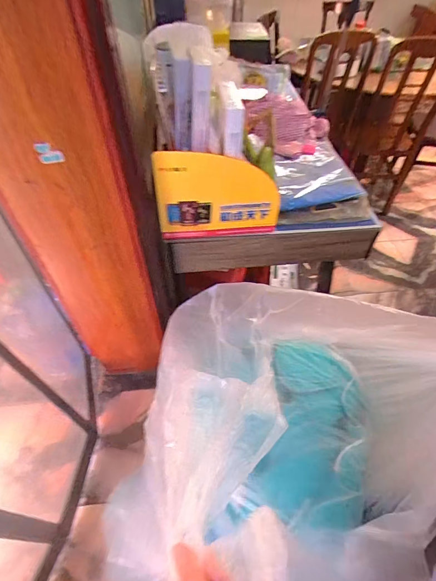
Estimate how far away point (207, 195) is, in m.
0.76
